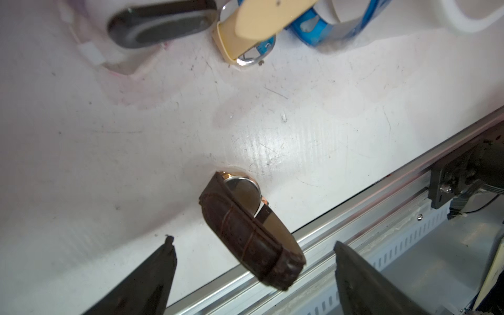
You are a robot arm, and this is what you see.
in my own camera frame should I move up or down so I'm pointing straight at the watch at (245, 220)
=> Up
